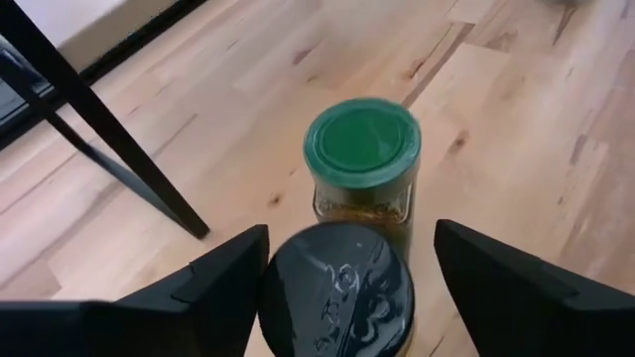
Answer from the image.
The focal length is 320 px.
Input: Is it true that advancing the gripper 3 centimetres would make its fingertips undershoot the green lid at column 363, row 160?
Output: Nope.
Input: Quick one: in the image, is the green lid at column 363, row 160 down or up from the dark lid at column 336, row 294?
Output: Up.
